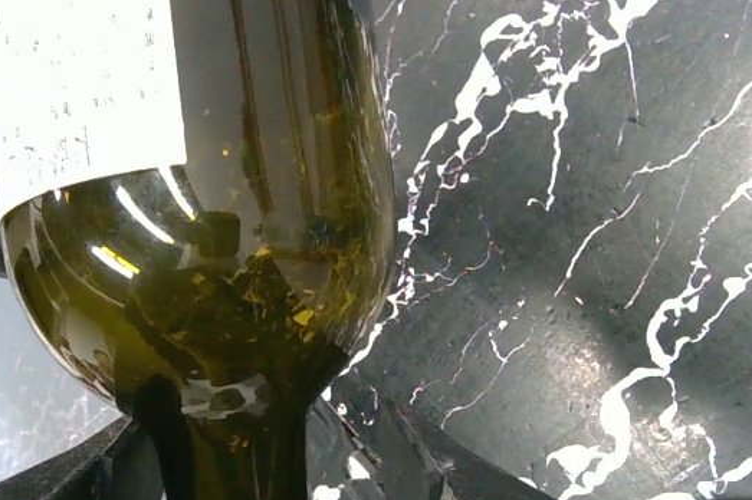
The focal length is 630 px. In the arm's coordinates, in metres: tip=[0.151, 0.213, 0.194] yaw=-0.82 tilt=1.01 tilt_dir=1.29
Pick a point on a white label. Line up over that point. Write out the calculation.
White label: pixel (81, 86)
Spot straight below the gripper: (527, 357)
Error right in the picture ≈ 0.013 m (measured in the arm's xy plane; from this camera angle, the point appears left of the landing spot)
Error up in the picture ≈ 0.058 m
Picture right, in the arm's axes = (cos(yaw), sin(yaw)) = (cos(-0.82), sin(-0.82)) = (0.682, -0.731)
Picture up, in the arm's axes = (-sin(yaw), cos(yaw)) = (0.731, 0.682)
Move = error right × picture right + error up × picture up = 0.013 × (0.682, -0.731) + 0.058 × (0.731, 0.682) = (0.051, 0.030) m
Goal = tip + move = (0.151, 0.213) + (0.051, 0.030) = (0.202, 0.243) m
Distance to move = √(0.051² + 0.030²) = 0.059 m
Lined up before moving (within 0.02 m)? 0.059 ≥ 0.02, so no
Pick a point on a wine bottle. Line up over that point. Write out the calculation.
Wine bottle: pixel (190, 167)
Spot straight below the gripper: (527, 357)
Error right in the picture ≈ 0.026 m (measured in the arm's xy plane; from this camera angle, the point appears left of the landing spot)
Error up in the picture ≈ 0.047 m
Picture right, in the arm's axes = (cos(yaw), sin(yaw)) = (cos(-0.82), sin(-0.82)) = (0.682, -0.731)
Picture up, in the arm's axes = (-sin(yaw), cos(yaw)) = (0.731, 0.682)
Move = error right × picture right + error up × picture up = 0.026 × (0.682, -0.731) + 0.047 × (0.731, 0.682) = (0.052, 0.013) m
Goal = tip + move = (0.151, 0.213) + (0.052, 0.013) = (0.203, 0.226) m
Distance to move = √(0.052² + 0.013²) = 0.054 m
Lined up before moving (within 0.02 m)? 0.054 ≥ 0.02, so no
